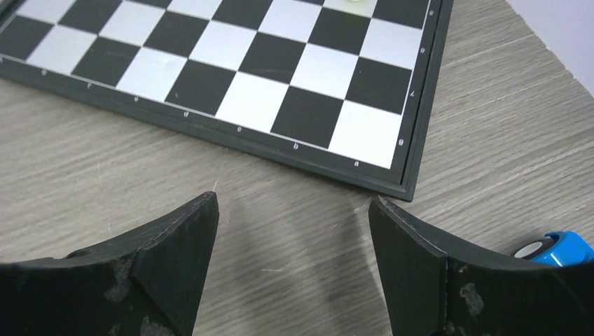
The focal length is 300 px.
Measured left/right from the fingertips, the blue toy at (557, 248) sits 12.5 cm to the right.
